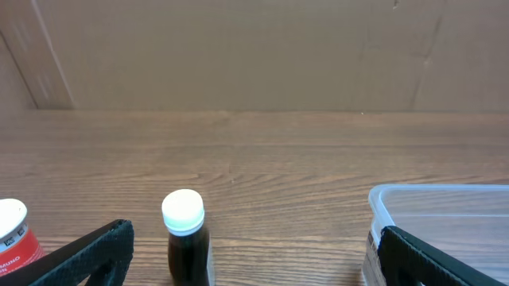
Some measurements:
### To centre the white cap at pixel (13, 209) in the shot, which way should the camera pan, left or right?
left

### Taking rightward in the camera view as positive, is the sideways position of the white cap at pixel (13, 209) minus that of the gripper negative or positive?
negative

